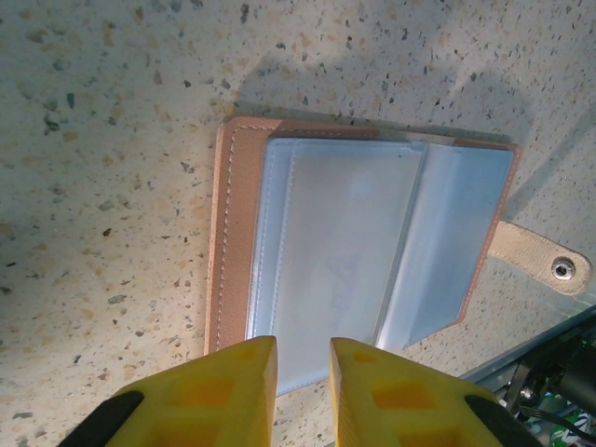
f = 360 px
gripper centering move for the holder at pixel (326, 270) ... 0.008 m to the right and 0.001 m up
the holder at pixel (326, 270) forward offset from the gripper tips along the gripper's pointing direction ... 0.037 m
